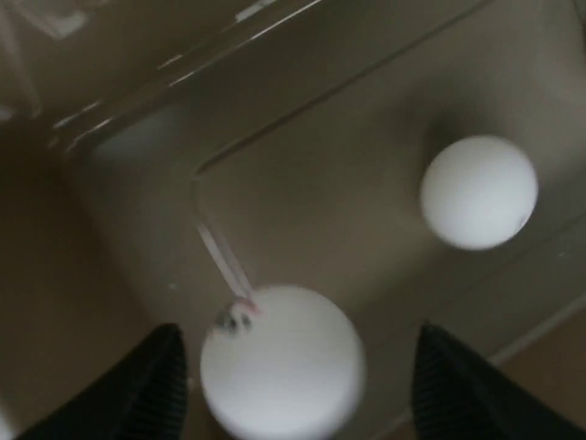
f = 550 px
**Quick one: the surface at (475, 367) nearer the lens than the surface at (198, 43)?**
Yes

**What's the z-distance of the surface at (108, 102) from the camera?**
19.8 centimeters

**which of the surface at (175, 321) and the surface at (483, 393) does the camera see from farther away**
The surface at (175, 321)

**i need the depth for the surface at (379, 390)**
22.9 centimeters

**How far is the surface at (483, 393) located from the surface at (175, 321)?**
14.3 centimeters

